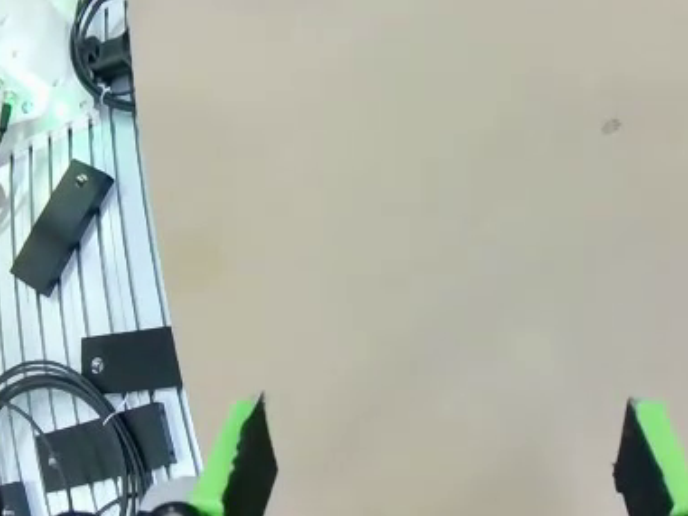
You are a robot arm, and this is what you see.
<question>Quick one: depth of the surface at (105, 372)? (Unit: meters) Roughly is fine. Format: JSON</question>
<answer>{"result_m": 0.60}</answer>
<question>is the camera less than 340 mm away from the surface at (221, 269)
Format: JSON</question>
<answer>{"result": false}</answer>
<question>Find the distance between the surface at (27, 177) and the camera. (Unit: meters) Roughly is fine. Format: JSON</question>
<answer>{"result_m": 0.71}</answer>
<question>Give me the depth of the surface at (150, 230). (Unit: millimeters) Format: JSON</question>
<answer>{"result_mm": 663}</answer>
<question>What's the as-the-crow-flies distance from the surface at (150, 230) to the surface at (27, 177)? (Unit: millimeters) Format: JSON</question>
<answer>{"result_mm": 197}</answer>
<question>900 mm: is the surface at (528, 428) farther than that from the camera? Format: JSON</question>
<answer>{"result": false}</answer>
